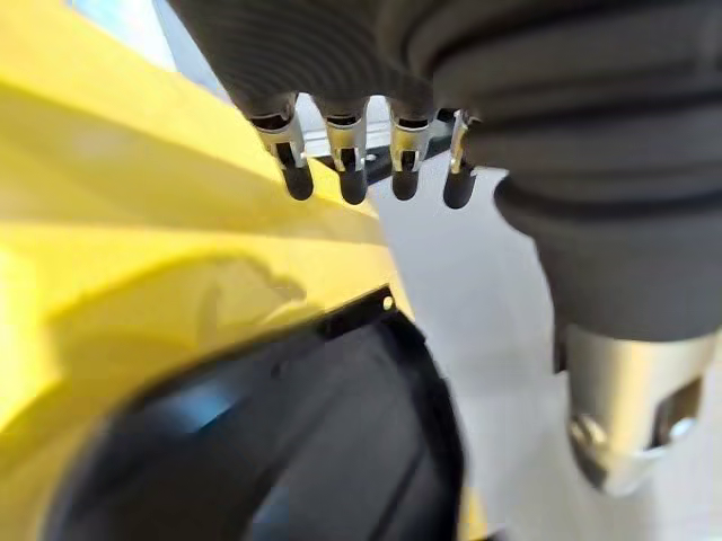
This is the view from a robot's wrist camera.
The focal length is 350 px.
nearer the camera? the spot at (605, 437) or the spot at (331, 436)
the spot at (605, 437)

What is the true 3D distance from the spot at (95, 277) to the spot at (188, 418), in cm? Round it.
6 cm

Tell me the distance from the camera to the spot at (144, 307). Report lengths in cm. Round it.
15 cm

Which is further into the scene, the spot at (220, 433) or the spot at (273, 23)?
the spot at (220, 433)

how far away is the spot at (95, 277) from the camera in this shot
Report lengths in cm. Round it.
13 cm

